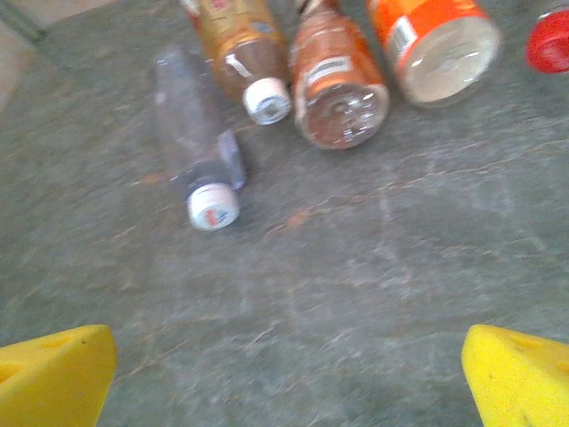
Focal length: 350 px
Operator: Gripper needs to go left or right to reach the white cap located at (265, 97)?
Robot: left
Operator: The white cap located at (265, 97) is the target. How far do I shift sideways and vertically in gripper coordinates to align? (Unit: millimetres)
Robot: 17 left, 36 up
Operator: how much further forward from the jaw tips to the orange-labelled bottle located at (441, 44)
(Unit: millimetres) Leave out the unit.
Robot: 150
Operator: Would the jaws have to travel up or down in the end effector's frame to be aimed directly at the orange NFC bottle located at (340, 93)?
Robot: up
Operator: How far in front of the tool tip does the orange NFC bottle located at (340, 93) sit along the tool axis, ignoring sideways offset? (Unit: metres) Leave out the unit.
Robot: 0.147
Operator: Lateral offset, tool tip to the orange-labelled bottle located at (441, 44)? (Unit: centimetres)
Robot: 8.7 right
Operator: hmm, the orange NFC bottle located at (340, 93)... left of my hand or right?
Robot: right
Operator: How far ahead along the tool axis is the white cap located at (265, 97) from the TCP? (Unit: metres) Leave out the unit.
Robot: 0.191
